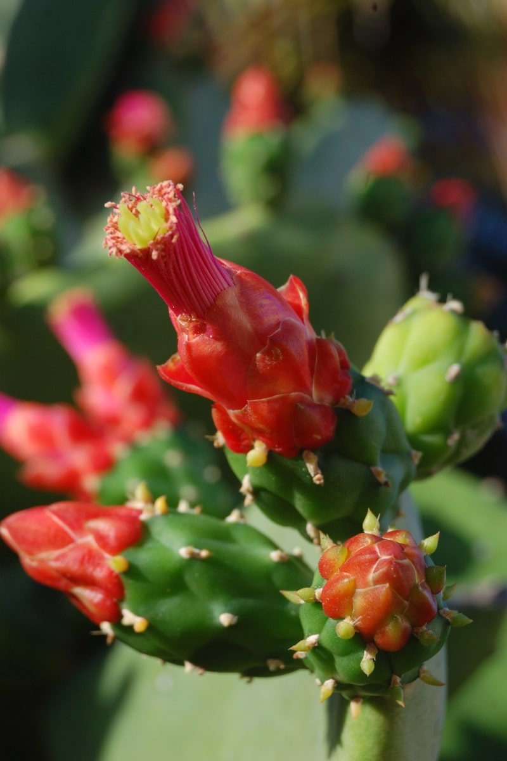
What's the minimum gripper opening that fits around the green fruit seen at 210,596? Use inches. 1.1 inches.
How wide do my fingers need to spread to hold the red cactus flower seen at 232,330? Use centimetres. 2.7 centimetres.
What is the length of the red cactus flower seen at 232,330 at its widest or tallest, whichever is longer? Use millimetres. 52 millimetres.
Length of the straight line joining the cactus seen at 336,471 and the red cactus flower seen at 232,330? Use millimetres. 33 millimetres.
